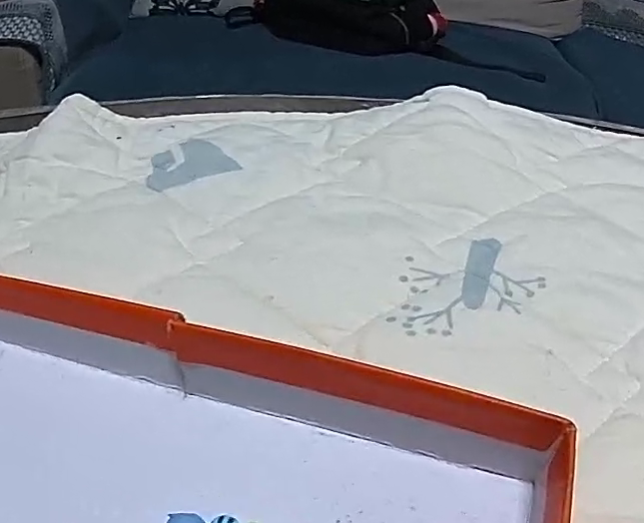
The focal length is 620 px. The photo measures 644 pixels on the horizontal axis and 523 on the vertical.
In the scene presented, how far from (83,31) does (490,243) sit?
4.425 ft

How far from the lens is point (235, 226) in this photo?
253 millimetres

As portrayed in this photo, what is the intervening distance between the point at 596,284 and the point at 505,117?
0.119 meters

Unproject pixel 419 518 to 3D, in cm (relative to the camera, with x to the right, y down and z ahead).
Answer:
(2.8, 6.9, 15.6)

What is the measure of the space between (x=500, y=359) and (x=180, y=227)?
0.457ft

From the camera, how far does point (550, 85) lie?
3.937ft

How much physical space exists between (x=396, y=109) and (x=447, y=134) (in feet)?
0.109

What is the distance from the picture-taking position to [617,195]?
0.270m

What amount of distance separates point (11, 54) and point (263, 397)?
121.8 cm

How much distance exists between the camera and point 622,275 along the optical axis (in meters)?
0.228

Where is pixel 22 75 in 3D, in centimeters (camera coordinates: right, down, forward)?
(-60.2, -41.9, 114.2)

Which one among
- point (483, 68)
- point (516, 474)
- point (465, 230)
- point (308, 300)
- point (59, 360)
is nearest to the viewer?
point (516, 474)

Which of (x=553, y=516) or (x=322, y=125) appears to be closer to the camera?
(x=553, y=516)

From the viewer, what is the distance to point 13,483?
0.159m

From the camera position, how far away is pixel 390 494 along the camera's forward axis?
0.161m

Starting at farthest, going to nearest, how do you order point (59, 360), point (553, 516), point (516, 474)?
point (59, 360) > point (516, 474) > point (553, 516)

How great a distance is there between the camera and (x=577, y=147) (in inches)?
11.88

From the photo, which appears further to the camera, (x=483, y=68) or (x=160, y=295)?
(x=483, y=68)

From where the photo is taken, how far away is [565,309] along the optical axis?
213mm

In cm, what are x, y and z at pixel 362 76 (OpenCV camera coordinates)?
(8.8, -37.1, 118.5)

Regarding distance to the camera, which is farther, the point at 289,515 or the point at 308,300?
the point at 308,300

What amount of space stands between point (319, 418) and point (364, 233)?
0.092 metres

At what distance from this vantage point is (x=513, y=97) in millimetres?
1139
